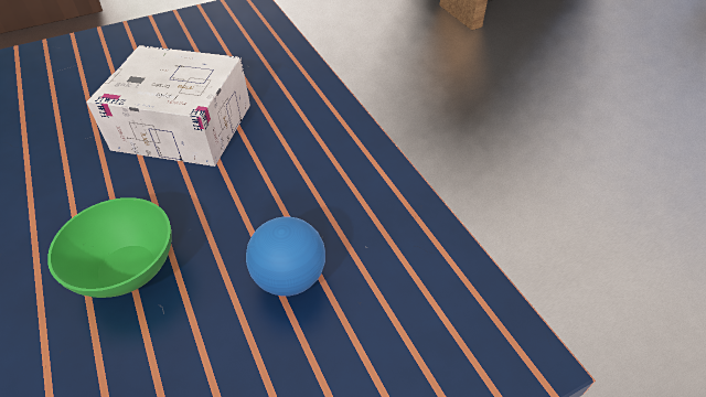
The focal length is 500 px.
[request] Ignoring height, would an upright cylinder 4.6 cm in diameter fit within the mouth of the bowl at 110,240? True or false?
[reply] True.
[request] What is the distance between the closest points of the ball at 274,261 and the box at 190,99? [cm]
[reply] 13.8
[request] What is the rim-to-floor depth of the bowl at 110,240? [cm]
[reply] 3.9
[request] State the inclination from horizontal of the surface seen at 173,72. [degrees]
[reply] 0
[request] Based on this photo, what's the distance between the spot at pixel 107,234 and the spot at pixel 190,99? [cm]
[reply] 15.6
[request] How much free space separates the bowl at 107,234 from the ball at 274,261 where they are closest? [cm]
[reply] 6.7
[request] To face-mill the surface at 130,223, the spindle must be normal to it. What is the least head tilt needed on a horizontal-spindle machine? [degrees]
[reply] 35
